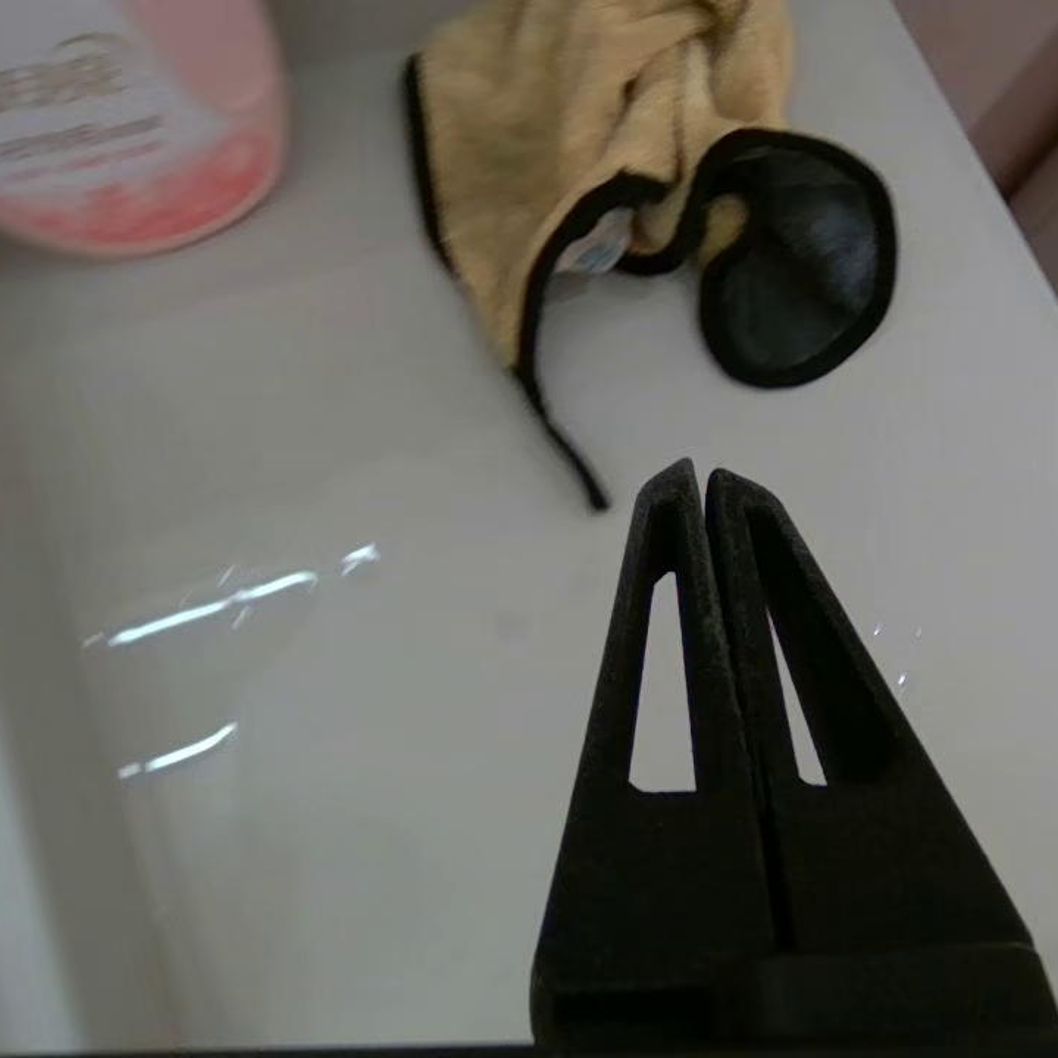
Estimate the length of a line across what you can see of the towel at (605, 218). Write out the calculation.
Real size ≈ 12.8 cm
Endpoints: (467, 299), (783, 116)
Apparent size = √((783 − 467)² + (299 − 116)²) = 365 px
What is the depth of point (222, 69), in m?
0.27
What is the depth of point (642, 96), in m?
0.30
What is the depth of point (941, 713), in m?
0.30
